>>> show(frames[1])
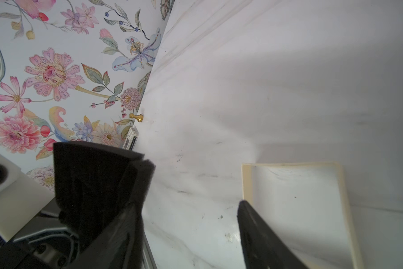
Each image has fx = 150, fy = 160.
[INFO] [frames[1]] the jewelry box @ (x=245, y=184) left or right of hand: Right
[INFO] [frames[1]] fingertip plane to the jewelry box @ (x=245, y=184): 9.1 cm
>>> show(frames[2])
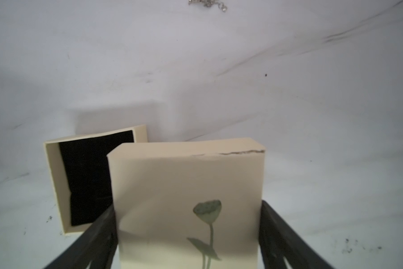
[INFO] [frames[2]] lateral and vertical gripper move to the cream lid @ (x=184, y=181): Left: 0.1 cm, then up: 2.9 cm
